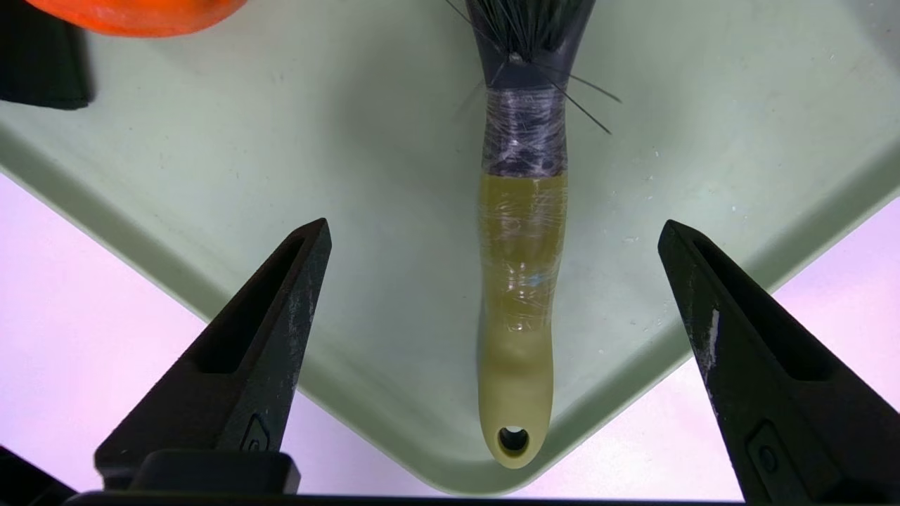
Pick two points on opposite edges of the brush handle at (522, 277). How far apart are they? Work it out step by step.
Real span ~ 2.4 cm
Edge pixels: (483, 276), (556, 279)
Span in pixels = sqrt((556 - 483)**2 + (279 - 276)**2) = 73 px
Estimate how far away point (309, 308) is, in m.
0.11
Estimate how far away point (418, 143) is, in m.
0.16
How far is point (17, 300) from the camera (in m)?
0.19
